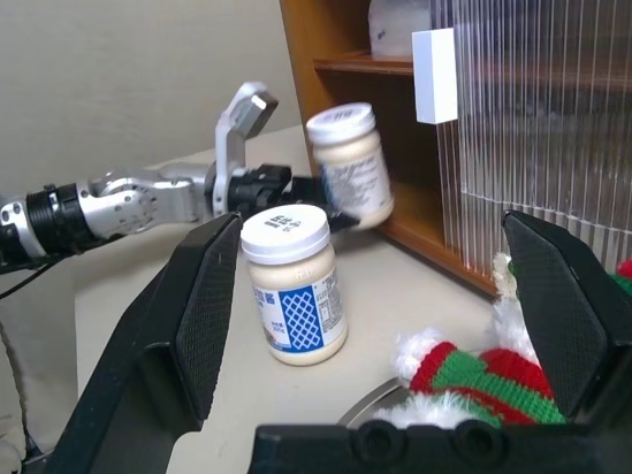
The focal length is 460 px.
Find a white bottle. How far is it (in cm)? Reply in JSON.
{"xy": [289, 252], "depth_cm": 27.3}
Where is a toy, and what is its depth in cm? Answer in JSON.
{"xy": [496, 385], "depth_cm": 18.1}
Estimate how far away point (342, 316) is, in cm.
31.2
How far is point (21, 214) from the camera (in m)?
0.37
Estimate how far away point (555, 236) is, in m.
0.09
